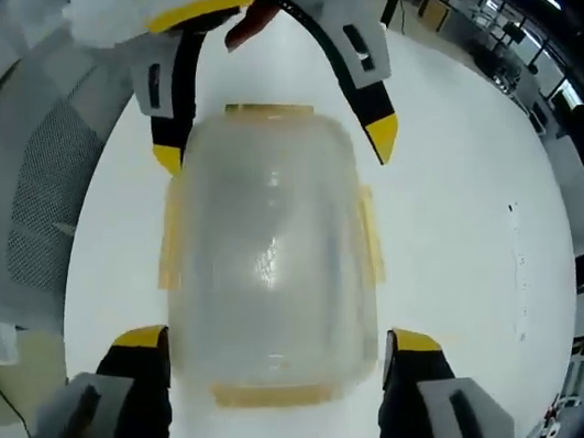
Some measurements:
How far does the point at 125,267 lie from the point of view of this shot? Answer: approximately 16 cm
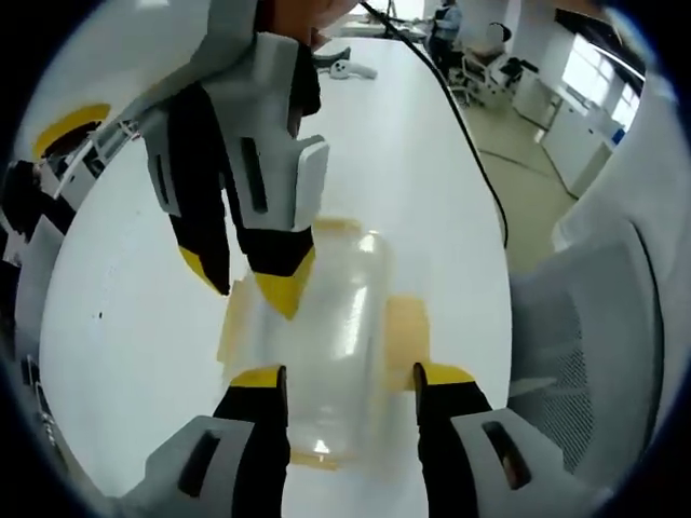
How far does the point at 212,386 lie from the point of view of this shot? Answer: approximately 18 cm
